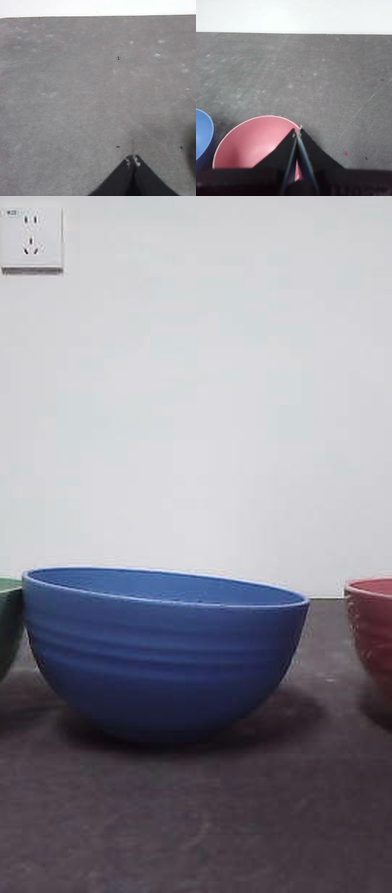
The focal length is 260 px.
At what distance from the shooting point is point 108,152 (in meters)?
0.300

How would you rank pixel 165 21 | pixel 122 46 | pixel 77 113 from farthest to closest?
1. pixel 165 21
2. pixel 122 46
3. pixel 77 113

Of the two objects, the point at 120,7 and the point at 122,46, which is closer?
the point at 122,46

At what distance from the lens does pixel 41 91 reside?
1.401 feet

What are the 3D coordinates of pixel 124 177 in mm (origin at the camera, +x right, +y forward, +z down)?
(10, 103, 31)

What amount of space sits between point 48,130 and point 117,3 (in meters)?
0.520

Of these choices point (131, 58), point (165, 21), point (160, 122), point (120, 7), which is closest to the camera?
point (160, 122)

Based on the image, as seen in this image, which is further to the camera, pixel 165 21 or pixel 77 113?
pixel 165 21

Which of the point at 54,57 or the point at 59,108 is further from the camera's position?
the point at 54,57

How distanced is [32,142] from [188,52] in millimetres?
356

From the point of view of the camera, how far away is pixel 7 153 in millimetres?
314

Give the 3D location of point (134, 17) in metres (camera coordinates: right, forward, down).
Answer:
(0.101, 0.740, -0.223)

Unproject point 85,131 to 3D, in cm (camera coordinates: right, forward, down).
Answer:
(-1.6, 33.7, 4.2)

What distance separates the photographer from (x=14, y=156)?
31.0 centimetres

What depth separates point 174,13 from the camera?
0.750m

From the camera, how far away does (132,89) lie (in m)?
0.415

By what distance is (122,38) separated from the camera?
0.605m

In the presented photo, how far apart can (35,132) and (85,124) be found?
0.062 metres

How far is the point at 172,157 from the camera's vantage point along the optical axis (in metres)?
0.284

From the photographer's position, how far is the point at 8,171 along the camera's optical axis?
291 millimetres

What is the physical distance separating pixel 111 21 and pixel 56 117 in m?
0.437

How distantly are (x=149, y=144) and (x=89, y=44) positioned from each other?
33.9 cm

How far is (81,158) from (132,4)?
1.869ft
